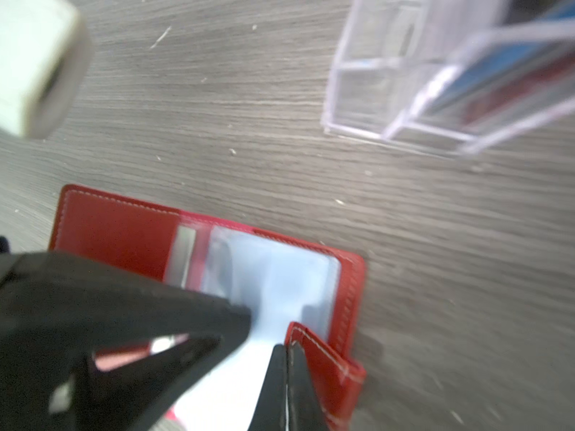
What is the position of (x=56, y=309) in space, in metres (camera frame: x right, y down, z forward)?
(-0.059, 0.022, 0.062)

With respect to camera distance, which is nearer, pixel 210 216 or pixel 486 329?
pixel 486 329

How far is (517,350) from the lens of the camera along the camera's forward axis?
0.079m

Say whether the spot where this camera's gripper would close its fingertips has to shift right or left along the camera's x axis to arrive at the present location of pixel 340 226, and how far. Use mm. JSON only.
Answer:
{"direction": "right", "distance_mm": 23}

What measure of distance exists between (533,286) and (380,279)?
0.049 meters

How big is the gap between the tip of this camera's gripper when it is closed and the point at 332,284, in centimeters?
3.2

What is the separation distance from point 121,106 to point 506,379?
26.2cm

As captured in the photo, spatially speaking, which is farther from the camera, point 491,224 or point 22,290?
point 491,224

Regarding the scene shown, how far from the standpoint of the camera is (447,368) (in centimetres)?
8.6

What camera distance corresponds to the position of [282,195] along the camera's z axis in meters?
0.122

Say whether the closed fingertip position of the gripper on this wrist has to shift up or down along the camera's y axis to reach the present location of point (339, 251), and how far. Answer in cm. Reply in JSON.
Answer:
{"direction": "up", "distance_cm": 3.6}

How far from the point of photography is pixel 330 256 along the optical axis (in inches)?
4.26

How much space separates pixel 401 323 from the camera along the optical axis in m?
0.094

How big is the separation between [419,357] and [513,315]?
3.4 centimetres

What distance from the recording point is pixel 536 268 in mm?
80

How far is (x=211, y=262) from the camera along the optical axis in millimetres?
136

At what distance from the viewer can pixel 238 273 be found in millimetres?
128

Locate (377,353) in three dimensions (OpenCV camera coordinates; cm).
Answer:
(3.7, 5.3, 9.7)

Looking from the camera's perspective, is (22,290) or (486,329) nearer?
(22,290)

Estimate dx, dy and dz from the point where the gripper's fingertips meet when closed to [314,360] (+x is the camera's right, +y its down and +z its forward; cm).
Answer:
(1.1, 0.6, 0.7)

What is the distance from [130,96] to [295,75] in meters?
0.136

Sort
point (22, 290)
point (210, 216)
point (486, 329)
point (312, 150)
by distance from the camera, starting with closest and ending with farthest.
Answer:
point (22, 290) < point (486, 329) < point (312, 150) < point (210, 216)

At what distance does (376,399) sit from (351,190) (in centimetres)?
8.1

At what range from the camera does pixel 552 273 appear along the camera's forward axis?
0.078 metres

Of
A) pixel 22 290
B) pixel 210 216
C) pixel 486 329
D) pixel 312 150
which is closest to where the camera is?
pixel 22 290

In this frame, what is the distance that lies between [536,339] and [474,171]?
0.185 ft

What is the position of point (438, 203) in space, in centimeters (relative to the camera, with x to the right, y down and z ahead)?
(5.9, -0.4, 9.3)
